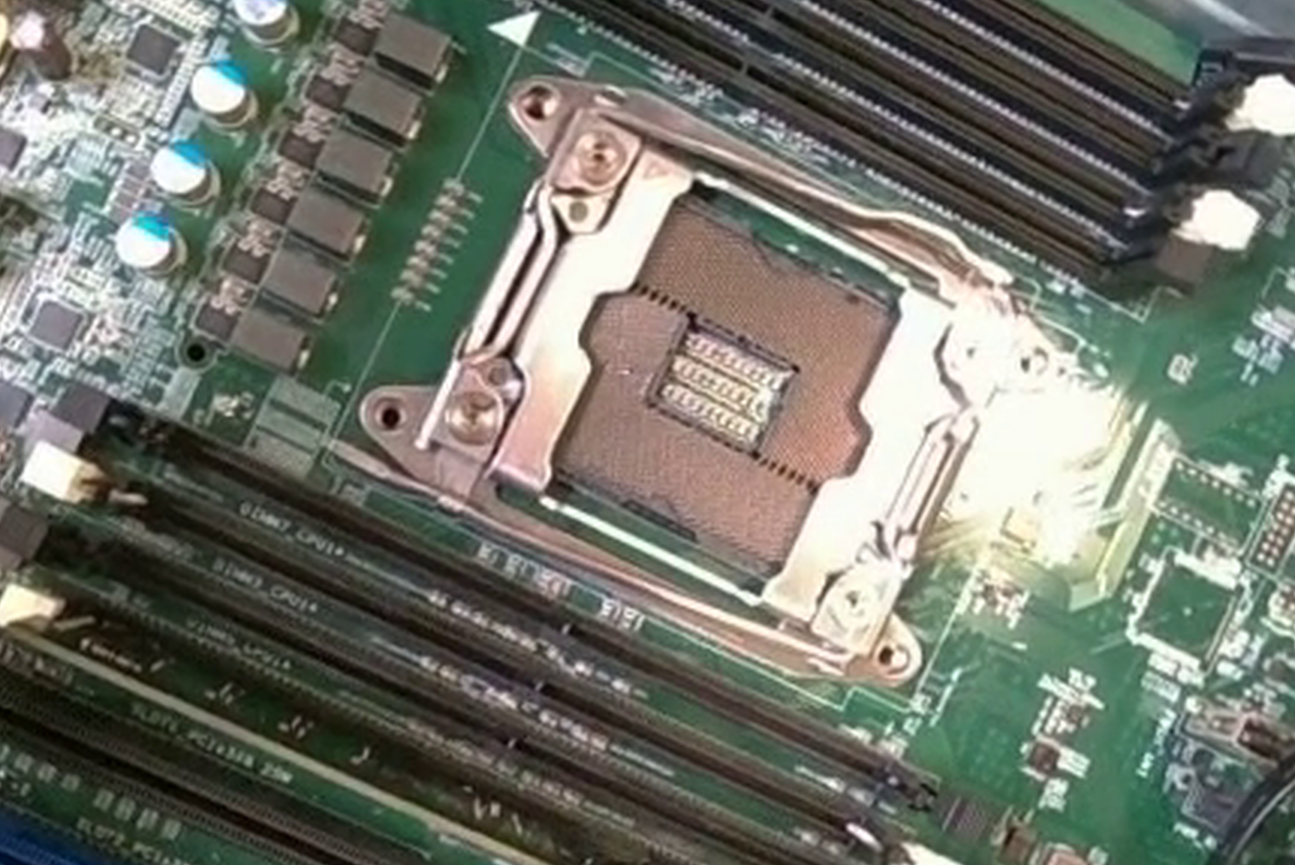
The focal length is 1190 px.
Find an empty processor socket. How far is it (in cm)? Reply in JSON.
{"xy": [691, 408], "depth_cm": 19.8}
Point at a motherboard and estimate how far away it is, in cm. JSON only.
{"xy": [1097, 607], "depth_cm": 20.6}
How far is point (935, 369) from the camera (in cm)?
19.8
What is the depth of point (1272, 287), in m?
0.21
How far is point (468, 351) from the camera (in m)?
0.19
